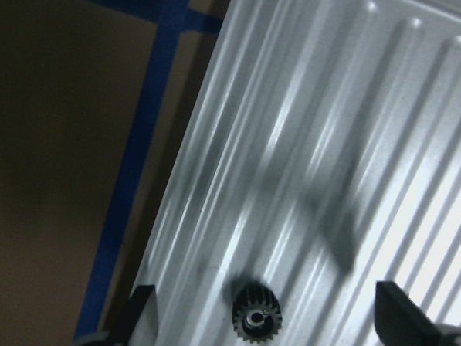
the small black gear at pixel column 256, row 314 from gripper fingertips: 1 centimetre
